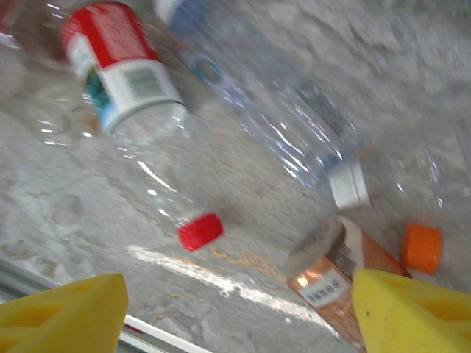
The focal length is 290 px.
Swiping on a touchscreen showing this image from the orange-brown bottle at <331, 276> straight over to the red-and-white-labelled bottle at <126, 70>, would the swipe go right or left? Left
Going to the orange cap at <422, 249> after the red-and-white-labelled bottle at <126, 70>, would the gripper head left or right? Right
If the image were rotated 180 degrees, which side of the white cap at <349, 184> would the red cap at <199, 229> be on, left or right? Right
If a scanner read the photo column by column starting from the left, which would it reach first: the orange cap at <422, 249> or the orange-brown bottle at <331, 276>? The orange-brown bottle
